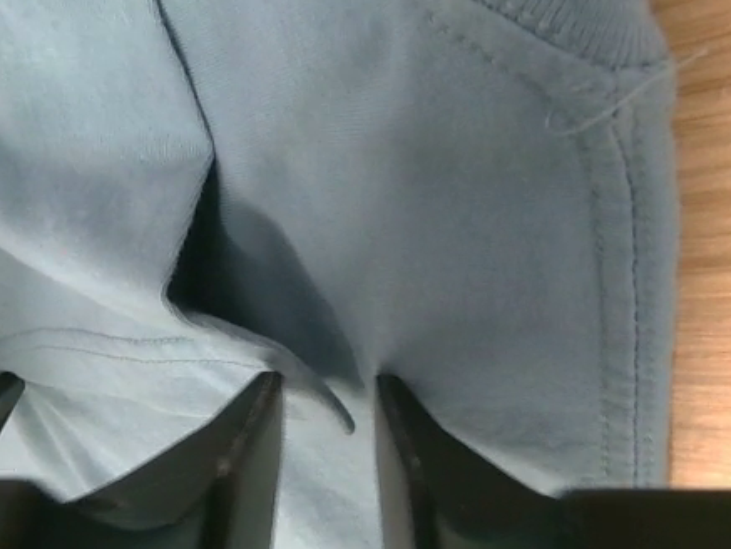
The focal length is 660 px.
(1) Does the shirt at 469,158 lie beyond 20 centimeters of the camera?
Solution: No
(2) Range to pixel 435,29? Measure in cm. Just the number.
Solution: 9.7
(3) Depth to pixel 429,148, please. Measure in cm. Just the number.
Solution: 10.8
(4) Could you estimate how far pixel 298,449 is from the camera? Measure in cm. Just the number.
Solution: 17.5
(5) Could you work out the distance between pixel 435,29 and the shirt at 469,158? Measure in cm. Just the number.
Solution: 2.0
